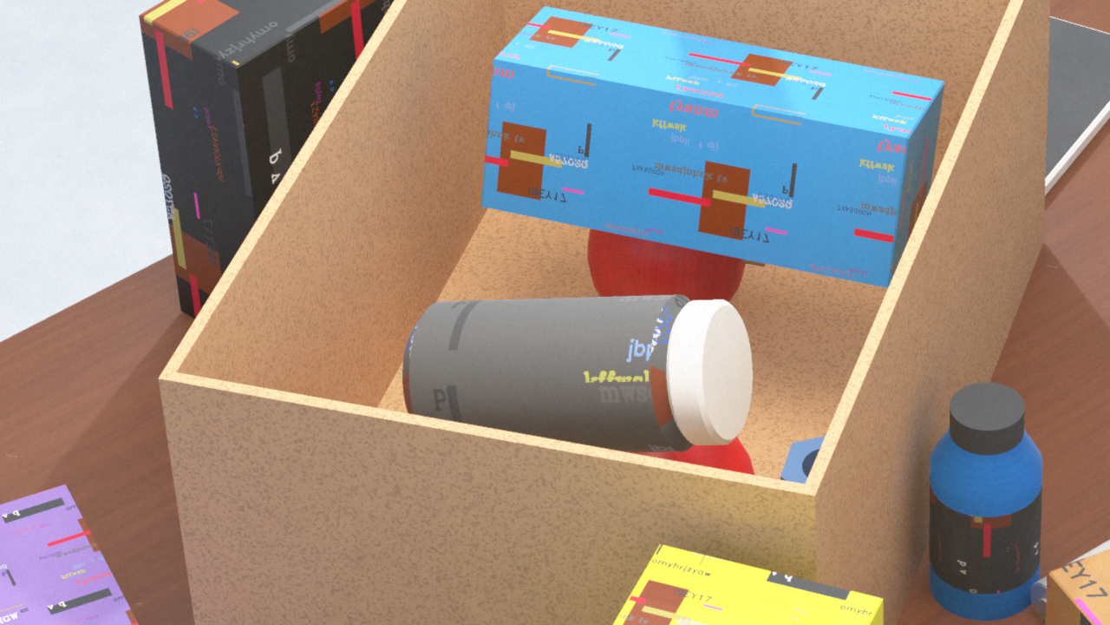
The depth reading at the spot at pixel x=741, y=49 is 1.75 m.
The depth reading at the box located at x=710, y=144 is 1.70 m.
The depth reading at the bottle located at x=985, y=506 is 1.63 m.
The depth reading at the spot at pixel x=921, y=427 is 1.65 m.
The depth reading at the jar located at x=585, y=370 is 1.59 m.
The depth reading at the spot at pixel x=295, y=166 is 1.65 m.
